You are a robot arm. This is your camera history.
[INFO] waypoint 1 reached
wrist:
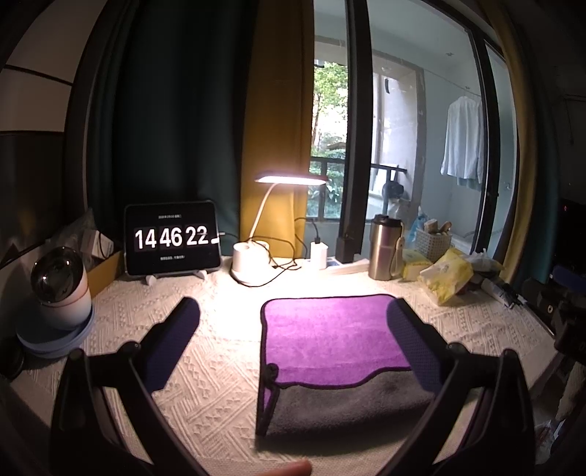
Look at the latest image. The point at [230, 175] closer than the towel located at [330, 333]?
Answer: No.
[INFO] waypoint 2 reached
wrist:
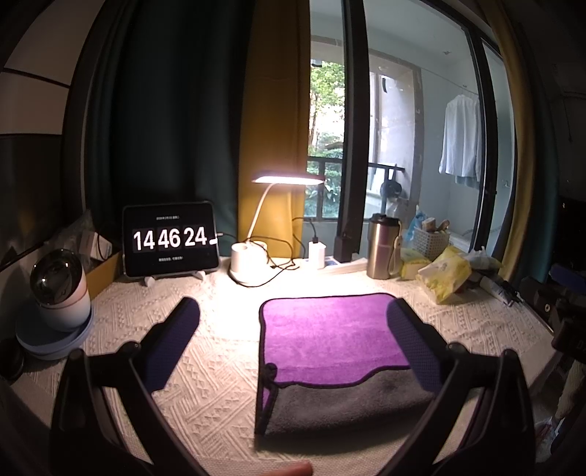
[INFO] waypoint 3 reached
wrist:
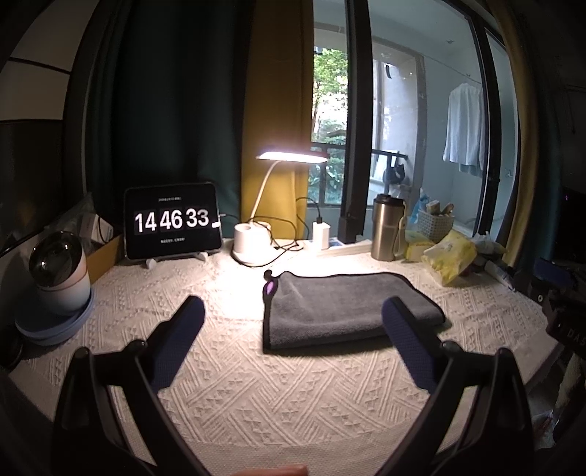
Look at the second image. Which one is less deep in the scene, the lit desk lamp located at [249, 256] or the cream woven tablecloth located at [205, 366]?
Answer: The cream woven tablecloth.
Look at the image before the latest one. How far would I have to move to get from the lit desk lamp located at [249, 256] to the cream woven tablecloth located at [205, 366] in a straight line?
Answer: 30.5cm.
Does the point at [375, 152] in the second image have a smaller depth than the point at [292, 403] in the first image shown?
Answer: No.
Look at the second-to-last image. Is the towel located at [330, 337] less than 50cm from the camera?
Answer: Yes.
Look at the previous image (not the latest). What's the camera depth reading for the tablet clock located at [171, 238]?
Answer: 50.2cm.
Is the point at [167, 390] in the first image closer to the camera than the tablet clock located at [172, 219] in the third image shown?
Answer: Yes.
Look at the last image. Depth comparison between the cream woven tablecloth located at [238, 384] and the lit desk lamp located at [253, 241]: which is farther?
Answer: The lit desk lamp.
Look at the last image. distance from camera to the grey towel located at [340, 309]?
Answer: 35.1cm.
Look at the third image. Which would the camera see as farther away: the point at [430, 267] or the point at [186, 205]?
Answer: The point at [186, 205].
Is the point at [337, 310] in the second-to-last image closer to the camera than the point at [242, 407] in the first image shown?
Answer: No.
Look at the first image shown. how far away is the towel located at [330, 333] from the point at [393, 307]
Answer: 28.1cm.
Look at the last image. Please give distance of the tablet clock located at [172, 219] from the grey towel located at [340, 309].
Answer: 43.3cm.
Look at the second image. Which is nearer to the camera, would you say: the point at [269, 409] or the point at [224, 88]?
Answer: The point at [269, 409].
